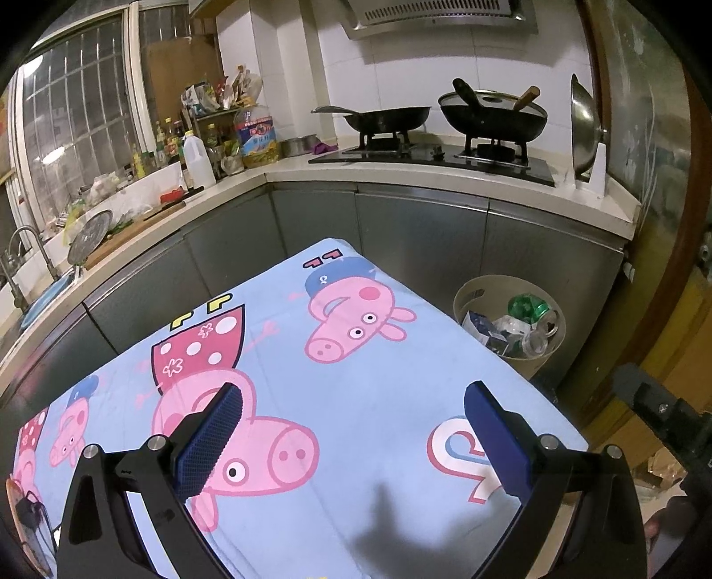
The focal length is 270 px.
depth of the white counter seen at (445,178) approx. 57 cm
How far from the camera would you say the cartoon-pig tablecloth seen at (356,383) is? approx. 33 cm
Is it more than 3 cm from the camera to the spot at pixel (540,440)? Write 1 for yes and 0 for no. 1
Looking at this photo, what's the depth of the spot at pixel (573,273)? approx. 50 cm
